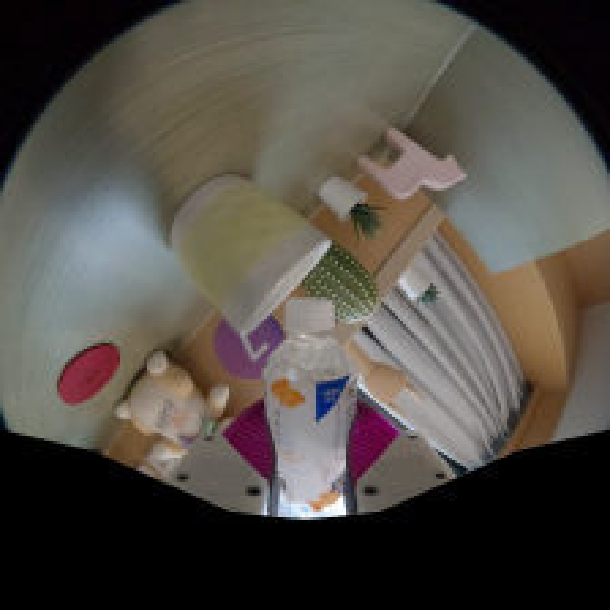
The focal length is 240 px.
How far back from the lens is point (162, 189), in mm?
100mm
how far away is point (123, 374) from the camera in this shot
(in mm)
205mm
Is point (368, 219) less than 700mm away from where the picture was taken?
Yes
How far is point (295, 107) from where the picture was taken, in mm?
124mm
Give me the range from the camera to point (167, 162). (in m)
0.087m
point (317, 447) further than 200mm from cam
No
